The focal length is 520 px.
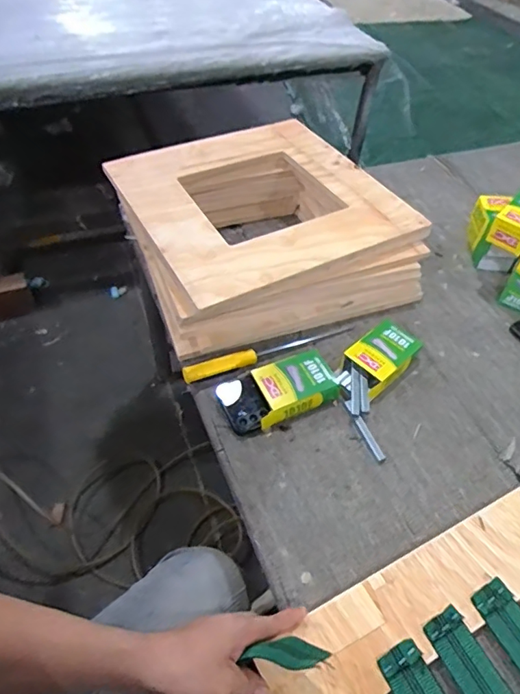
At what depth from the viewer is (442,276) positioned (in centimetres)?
96.9

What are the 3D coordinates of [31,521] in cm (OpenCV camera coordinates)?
(-50.0, 38.1, 113.4)

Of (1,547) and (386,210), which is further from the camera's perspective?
(1,547)

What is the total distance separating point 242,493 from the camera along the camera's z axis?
2.158 feet

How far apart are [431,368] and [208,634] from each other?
0.517 metres

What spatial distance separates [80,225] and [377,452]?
1212 millimetres

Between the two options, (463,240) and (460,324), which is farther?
(463,240)

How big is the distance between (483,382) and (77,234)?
4.539ft

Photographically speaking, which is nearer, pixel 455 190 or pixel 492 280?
pixel 492 280

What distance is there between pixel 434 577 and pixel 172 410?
33.85 inches

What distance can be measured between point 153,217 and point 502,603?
28.09 inches

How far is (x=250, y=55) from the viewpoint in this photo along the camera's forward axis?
1.339 metres

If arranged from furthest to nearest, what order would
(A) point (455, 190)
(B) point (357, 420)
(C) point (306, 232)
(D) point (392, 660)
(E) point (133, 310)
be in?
(E) point (133, 310)
(A) point (455, 190)
(C) point (306, 232)
(B) point (357, 420)
(D) point (392, 660)

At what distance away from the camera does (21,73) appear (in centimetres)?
121.4

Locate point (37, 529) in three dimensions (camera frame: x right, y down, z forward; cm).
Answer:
(-48.3, 39.5, 112.7)

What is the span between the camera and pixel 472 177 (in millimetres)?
1233

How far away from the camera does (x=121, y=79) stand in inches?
48.30

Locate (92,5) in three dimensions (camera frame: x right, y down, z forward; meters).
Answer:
(-0.477, -0.968, 1.490)

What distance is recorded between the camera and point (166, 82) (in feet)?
4.298

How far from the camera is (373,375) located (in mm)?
766

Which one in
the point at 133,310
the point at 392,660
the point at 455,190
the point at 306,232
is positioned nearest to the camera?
the point at 392,660

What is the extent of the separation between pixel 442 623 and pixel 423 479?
181 millimetres

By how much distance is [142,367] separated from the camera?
4.686 feet
